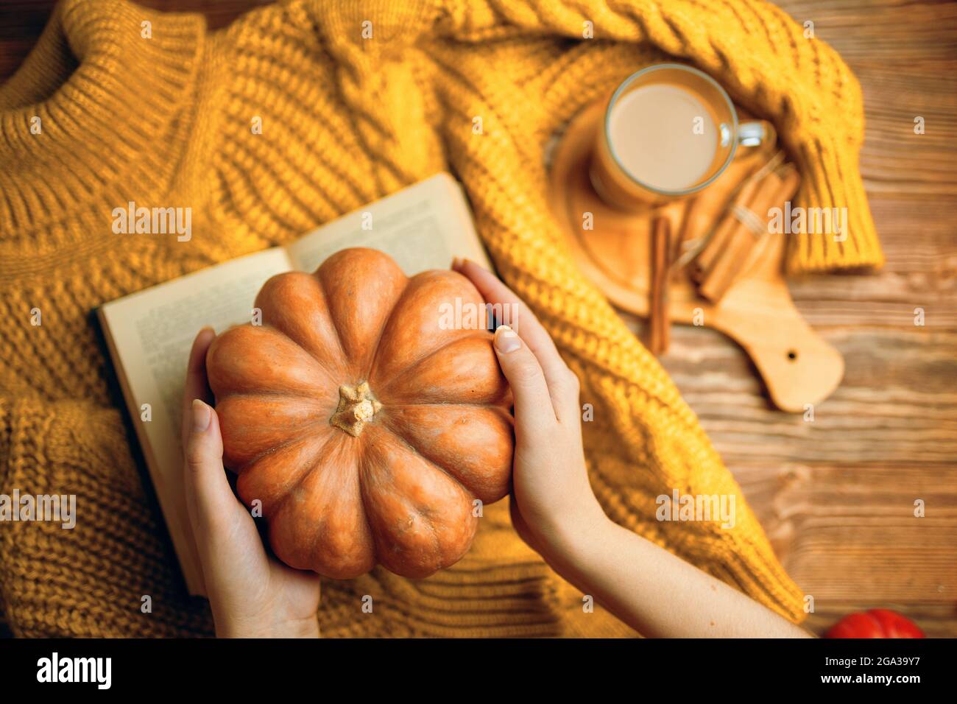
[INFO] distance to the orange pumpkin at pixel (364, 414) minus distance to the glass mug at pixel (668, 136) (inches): -5.0
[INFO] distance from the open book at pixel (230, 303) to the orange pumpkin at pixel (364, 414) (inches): 6.6
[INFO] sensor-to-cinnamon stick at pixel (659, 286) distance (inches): 21.9
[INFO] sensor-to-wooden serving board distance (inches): 22.3
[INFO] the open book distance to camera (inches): 21.2
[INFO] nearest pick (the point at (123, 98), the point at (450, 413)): point at (450, 413)
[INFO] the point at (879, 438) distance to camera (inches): 22.8
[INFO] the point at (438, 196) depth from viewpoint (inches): 21.8
